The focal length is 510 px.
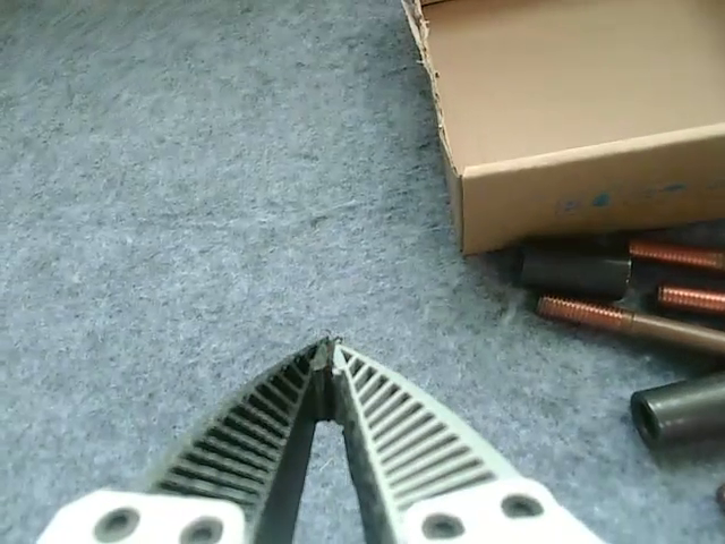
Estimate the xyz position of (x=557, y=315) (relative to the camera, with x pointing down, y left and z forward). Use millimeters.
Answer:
(15, -67, 177)

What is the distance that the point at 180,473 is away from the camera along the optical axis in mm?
85

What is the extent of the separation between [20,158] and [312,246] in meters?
0.182

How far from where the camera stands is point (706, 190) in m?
0.164

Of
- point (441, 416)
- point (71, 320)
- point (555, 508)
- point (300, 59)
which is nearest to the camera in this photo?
point (555, 508)

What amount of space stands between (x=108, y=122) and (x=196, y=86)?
0.051m

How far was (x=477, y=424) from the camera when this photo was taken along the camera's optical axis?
172 millimetres

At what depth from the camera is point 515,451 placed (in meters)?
0.165

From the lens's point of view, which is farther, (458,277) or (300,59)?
(300,59)

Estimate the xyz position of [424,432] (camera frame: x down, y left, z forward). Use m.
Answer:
(0.030, -0.011, 0.095)

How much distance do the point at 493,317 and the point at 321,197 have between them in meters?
0.091

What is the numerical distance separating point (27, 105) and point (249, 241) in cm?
18.2

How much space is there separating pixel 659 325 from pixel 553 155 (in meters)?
0.067

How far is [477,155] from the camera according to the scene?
0.217 meters

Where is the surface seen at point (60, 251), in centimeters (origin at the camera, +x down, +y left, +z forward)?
(-1.0, 14.2, 24.1)

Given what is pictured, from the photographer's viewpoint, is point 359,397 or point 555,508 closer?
point 555,508

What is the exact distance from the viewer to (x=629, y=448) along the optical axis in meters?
0.160

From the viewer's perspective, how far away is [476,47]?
24.3cm

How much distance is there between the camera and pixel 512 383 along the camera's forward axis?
0.573 feet

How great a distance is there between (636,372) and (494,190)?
76mm

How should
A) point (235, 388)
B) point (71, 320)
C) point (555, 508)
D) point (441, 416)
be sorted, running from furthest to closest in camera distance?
point (71, 320)
point (235, 388)
point (441, 416)
point (555, 508)

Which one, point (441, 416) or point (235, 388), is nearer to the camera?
point (441, 416)

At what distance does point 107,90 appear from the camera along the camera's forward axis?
28.7 cm
